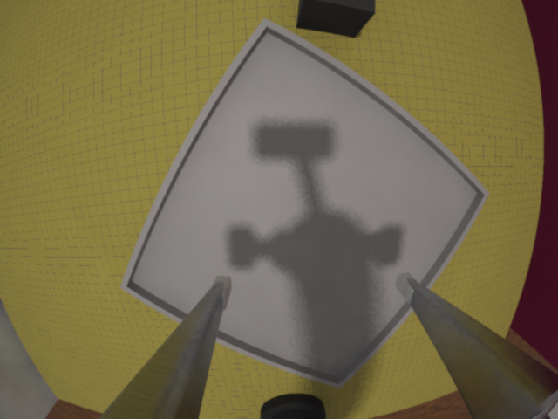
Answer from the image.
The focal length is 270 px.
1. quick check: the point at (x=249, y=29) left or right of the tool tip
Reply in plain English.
Left.
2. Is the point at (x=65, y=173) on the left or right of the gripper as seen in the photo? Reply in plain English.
The answer is left.
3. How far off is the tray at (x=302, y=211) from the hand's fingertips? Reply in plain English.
roughly 9.0 cm
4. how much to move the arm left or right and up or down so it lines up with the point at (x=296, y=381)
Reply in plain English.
Move 0.1 cm to the left and 19.7 cm down to align with the point at (x=296, y=381).
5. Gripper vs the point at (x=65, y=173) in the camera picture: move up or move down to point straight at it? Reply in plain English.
Up, toward the point at (x=65, y=173).
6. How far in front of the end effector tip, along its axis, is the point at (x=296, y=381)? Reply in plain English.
About 8.4 cm, forward only.
